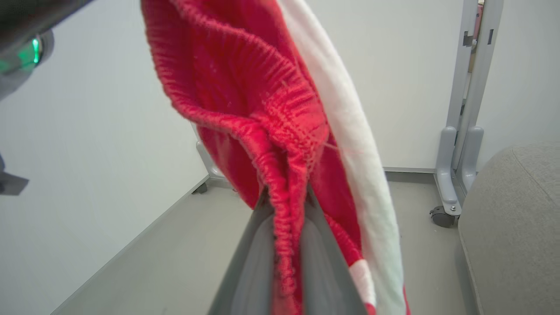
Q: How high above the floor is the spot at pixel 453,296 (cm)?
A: 0.0
